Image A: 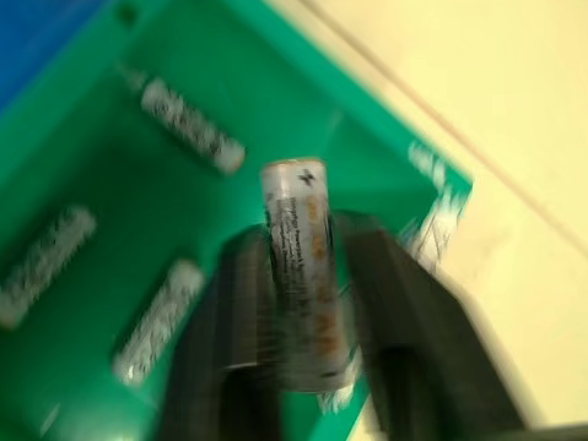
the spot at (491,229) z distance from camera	280 mm
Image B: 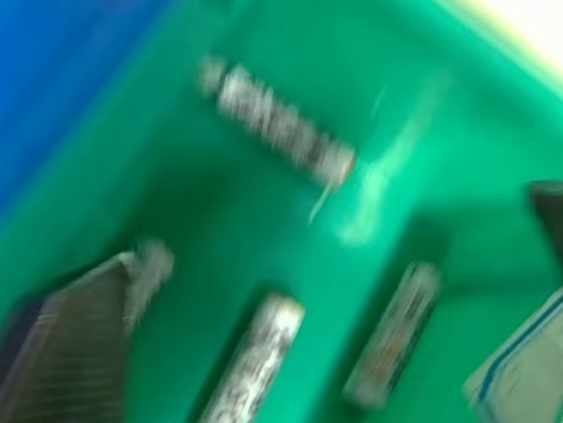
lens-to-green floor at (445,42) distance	139 mm
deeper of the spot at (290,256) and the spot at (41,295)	the spot at (290,256)
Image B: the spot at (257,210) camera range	191 mm
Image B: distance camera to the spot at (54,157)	100 mm
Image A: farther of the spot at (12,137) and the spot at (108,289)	the spot at (108,289)
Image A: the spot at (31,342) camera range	165 mm
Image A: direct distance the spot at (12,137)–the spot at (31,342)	88 mm
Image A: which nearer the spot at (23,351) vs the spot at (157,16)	the spot at (157,16)
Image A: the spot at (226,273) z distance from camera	84 mm
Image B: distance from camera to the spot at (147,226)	176 mm
